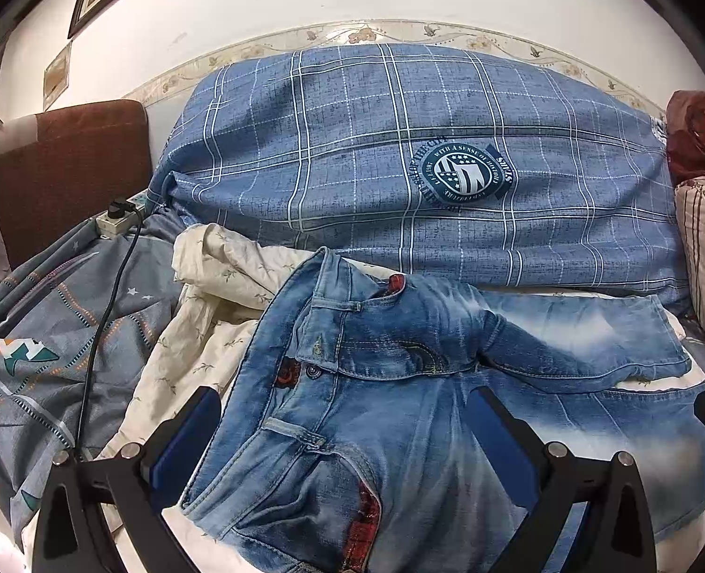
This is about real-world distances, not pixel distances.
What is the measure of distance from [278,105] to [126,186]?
24.08 inches

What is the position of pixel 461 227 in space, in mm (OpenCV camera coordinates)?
(160, -87, 396)

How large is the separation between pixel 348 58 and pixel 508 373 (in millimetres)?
515

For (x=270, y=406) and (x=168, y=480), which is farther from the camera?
(x=270, y=406)

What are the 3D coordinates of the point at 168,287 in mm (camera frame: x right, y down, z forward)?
(-255, -2, 342)

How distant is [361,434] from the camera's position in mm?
189

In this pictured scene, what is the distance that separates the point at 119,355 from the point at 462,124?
551 mm

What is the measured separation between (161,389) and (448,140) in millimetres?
500

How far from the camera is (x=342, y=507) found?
0.139m

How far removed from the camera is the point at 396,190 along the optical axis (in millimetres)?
366

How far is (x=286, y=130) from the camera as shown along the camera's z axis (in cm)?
41.9

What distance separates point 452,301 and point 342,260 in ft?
0.503

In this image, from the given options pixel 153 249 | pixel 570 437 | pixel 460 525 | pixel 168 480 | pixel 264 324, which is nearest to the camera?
pixel 168 480

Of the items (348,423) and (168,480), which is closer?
(168,480)

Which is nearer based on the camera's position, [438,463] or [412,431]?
[438,463]

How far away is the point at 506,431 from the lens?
7.4cm

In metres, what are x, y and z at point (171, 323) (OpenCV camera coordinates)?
(-0.205, 0.039, 0.279)

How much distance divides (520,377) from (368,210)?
27.2 cm

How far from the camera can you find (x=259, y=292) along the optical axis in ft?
1.115

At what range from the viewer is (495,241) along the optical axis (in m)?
0.382

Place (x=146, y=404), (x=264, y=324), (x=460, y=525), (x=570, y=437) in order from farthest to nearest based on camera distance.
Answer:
1. (x=264, y=324)
2. (x=146, y=404)
3. (x=570, y=437)
4. (x=460, y=525)

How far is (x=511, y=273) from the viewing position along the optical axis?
1.182 ft

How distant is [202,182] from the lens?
406 mm
